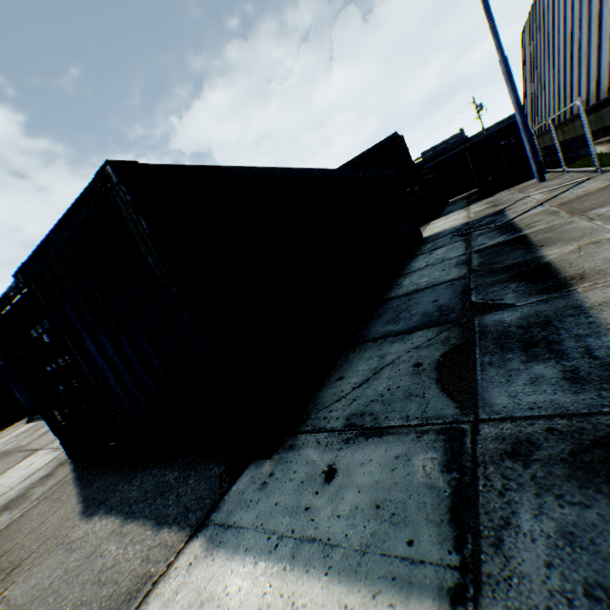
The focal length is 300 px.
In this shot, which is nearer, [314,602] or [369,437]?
[314,602]

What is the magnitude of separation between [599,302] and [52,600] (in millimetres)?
5508

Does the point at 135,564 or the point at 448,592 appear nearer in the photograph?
the point at 448,592

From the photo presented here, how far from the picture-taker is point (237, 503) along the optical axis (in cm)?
258

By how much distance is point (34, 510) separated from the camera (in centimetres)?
435

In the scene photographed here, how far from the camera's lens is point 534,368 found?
252cm

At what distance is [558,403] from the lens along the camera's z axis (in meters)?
2.09

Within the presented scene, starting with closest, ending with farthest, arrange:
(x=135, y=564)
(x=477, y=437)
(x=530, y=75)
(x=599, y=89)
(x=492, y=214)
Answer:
1. (x=477, y=437)
2. (x=135, y=564)
3. (x=492, y=214)
4. (x=599, y=89)
5. (x=530, y=75)

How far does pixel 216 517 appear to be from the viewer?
2.54m

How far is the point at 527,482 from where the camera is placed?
1691 mm

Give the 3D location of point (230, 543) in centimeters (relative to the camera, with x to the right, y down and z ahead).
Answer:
(-54, 174, 222)

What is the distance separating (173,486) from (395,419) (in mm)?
2475

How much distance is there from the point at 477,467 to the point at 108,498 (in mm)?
4115

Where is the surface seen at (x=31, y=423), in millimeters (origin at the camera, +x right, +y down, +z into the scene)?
(-11744, 5103, 13117)

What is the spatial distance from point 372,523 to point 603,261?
4.17 meters

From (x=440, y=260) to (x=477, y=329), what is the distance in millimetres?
4508

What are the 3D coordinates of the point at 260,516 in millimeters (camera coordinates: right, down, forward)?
(-340, 1618, 2338)

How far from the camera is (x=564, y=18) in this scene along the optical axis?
17109 mm

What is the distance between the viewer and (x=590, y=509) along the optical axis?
1448 millimetres

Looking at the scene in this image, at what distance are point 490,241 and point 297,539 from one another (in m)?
7.44

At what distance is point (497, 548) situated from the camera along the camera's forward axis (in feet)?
4.82

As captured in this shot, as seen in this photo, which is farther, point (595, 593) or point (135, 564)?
point (135, 564)

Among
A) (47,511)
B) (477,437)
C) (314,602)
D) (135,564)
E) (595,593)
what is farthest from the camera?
(47,511)
